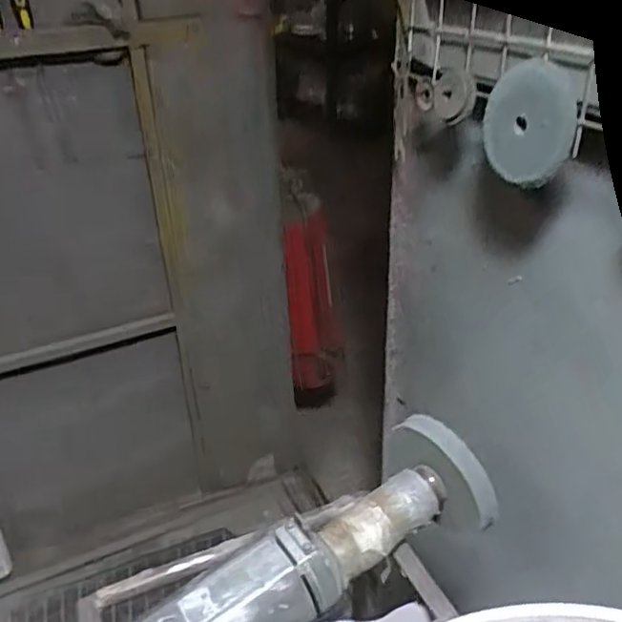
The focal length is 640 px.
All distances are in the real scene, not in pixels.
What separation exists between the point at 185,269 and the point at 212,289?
0.075 m

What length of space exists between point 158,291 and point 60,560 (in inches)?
25.06

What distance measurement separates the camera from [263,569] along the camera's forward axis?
1.930 ft

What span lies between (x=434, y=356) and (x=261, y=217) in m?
0.696

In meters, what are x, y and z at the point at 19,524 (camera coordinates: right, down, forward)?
(-0.718, 0.525, 1.580)

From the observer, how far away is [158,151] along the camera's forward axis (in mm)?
1293

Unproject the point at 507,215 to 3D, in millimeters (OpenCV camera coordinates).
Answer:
(230, -112, 747)

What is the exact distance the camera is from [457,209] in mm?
821

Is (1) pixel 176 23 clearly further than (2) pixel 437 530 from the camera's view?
Yes

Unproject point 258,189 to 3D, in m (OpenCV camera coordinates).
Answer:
(-0.123, -0.283, 1.492)

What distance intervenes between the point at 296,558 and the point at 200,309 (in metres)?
0.905

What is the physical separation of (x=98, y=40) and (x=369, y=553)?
0.927 m

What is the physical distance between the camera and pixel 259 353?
152.6 centimetres

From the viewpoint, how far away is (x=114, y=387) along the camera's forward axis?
145.4cm

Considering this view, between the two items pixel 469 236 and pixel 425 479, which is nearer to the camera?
pixel 425 479

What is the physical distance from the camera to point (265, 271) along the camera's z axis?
1.506 m

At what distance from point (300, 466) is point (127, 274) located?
2.166 feet

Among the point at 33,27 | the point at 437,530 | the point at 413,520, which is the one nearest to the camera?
the point at 413,520

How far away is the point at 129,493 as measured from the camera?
163.0cm

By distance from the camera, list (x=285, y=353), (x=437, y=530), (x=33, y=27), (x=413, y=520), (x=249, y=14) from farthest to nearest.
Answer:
(x=285, y=353) > (x=249, y=14) > (x=33, y=27) > (x=437, y=530) > (x=413, y=520)

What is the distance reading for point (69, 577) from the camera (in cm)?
142.6

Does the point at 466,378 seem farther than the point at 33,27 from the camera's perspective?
No

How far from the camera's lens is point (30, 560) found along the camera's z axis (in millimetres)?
1403
